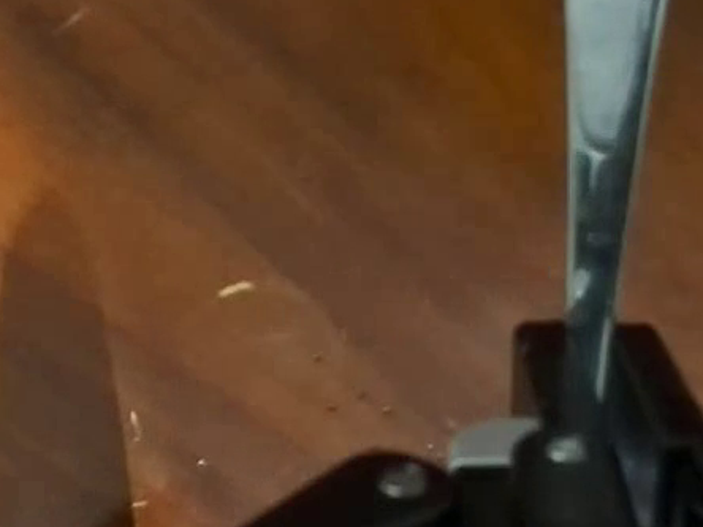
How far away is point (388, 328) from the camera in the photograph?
241mm

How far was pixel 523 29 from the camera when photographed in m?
0.215

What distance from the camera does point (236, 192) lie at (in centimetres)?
23.1

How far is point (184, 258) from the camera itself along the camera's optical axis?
0.237 m

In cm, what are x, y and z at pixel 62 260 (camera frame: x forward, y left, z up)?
(23.9, 5.9, 0.1)

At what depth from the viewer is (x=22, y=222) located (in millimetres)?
236

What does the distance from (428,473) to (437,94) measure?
0.113m

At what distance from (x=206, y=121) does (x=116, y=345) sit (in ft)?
0.176

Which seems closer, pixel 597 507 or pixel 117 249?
pixel 597 507

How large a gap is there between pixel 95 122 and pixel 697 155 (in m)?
0.117

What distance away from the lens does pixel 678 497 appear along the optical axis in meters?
0.133

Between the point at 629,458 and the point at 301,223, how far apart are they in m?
0.102

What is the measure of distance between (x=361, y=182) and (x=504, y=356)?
48 millimetres

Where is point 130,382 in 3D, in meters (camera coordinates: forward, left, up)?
(0.249, 0.047, -0.025)

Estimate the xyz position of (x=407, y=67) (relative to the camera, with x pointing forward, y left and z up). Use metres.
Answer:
(0.219, -0.011, 0.037)

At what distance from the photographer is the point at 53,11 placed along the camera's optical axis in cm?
22.0

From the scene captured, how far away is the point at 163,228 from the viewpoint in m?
0.235

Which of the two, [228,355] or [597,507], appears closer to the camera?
[597,507]

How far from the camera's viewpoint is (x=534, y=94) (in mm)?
220

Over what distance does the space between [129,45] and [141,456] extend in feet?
0.298
